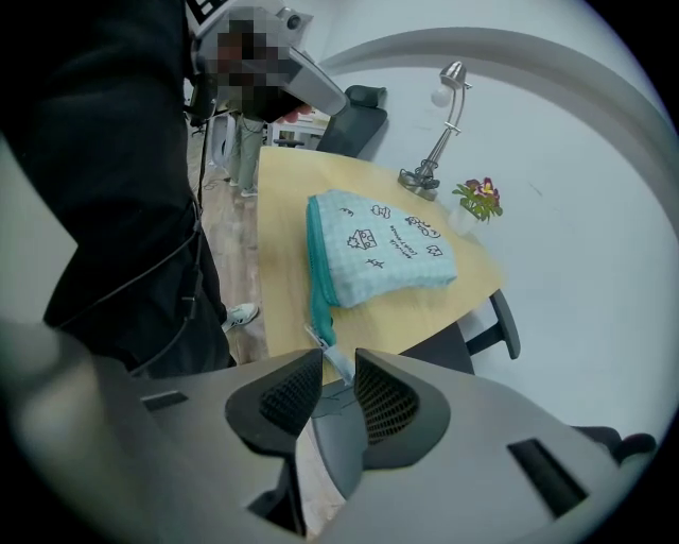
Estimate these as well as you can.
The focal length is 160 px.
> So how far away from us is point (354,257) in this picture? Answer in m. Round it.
about 0.15 metres
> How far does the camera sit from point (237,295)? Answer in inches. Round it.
about 34 inches
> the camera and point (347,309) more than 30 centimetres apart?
no
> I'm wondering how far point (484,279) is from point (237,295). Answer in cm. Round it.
about 110 centimetres
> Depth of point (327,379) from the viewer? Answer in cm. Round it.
about 11 centimetres
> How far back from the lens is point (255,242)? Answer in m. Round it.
about 1.14 metres
